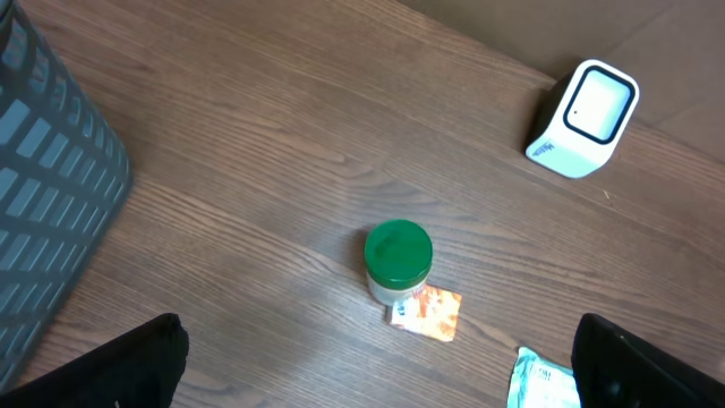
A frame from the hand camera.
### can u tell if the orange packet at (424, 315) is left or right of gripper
right

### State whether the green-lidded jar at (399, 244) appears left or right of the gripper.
right

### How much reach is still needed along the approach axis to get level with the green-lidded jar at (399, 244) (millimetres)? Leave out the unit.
232

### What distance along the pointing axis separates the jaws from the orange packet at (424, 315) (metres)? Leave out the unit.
0.239

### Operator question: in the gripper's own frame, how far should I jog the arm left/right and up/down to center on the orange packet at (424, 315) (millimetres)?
67 right, 215 down

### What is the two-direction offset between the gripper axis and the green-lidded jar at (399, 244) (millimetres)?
34 right, 118 down

